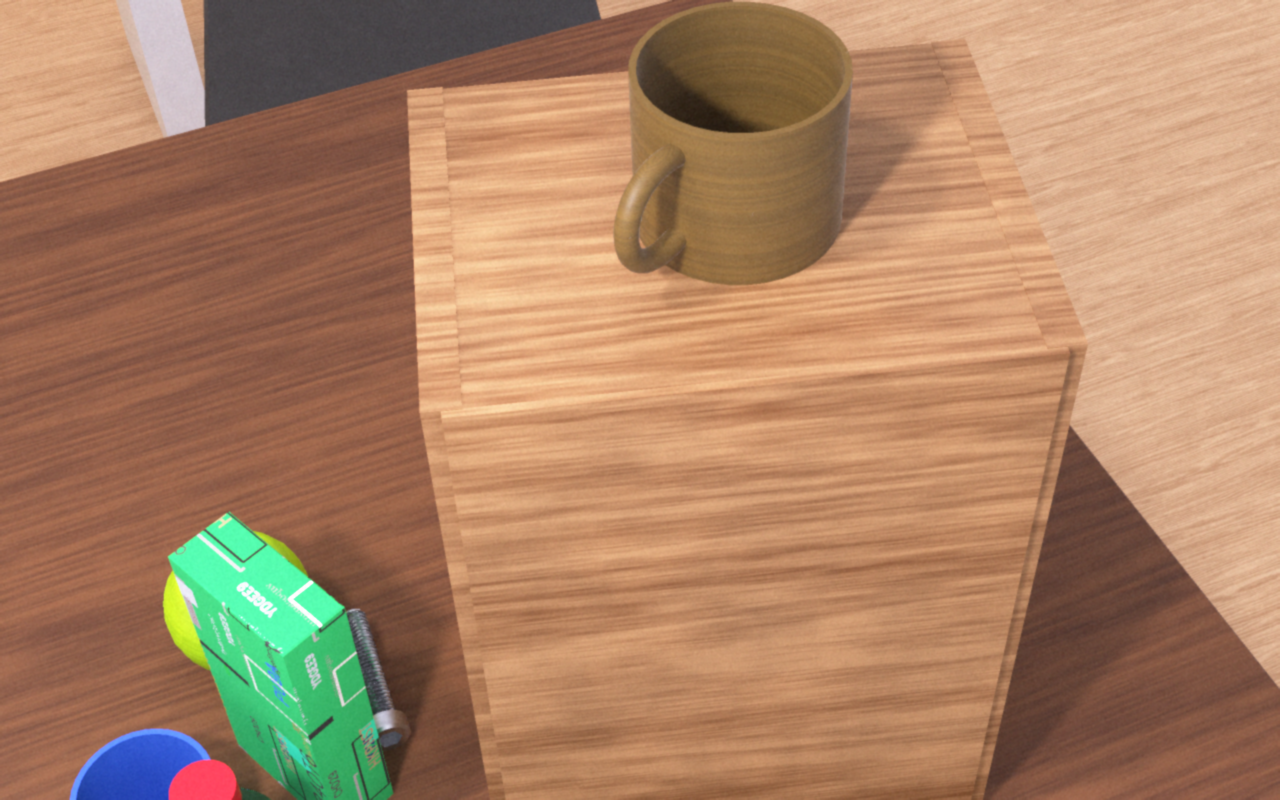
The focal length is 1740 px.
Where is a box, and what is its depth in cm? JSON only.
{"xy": [282, 665], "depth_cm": 82.5}
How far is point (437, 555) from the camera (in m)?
1.076
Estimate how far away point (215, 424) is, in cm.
115.4
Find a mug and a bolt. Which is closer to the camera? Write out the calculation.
Mug: pixel (735, 179), depth: about 66.6 cm
Bolt: pixel (377, 685), depth: about 99.1 cm
Comparison: 66.6 < 99.1
Answer: mug
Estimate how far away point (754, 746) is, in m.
0.865
